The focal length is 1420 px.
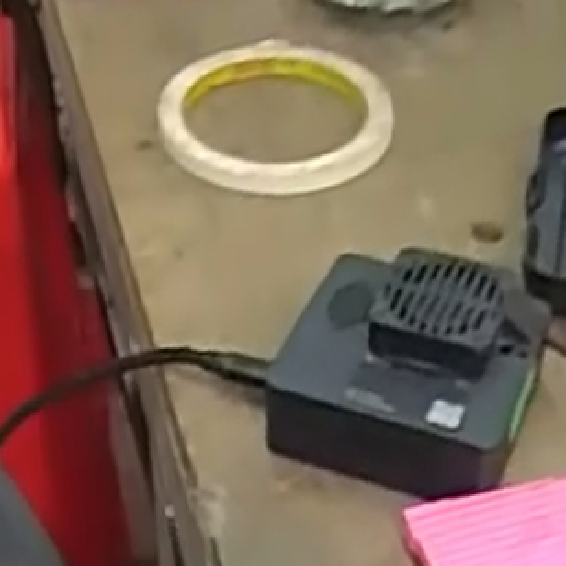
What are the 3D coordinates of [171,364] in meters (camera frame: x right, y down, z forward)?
(-0.039, 0.028, 0.492)

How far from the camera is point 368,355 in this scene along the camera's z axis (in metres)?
0.46

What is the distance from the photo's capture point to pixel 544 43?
62.3 cm

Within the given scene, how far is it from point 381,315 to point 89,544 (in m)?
0.91

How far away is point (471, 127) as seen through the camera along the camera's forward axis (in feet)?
1.93

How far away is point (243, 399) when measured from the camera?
1.590 ft

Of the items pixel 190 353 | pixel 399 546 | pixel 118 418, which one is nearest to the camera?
pixel 399 546

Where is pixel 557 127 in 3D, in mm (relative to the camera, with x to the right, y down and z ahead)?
(110, -62, 572)

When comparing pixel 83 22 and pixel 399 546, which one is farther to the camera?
pixel 83 22

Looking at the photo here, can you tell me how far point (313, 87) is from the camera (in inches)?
24.24

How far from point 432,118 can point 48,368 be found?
2.461ft

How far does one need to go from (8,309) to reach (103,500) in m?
0.27

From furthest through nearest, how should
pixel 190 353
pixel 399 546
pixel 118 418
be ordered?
pixel 118 418, pixel 190 353, pixel 399 546

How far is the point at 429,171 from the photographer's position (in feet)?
1.90

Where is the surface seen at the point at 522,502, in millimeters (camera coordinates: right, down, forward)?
(74, 68, 439)

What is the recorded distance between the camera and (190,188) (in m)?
0.57

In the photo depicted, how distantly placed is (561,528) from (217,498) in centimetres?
10.8

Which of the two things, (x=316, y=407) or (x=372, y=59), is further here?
(x=372, y=59)

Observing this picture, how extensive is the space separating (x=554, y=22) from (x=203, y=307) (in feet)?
0.78

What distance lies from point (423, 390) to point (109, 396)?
0.90 metres

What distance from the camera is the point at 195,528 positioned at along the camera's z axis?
0.46 metres

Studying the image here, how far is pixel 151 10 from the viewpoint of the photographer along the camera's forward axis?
0.68 meters

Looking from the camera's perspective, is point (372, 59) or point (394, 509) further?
point (372, 59)
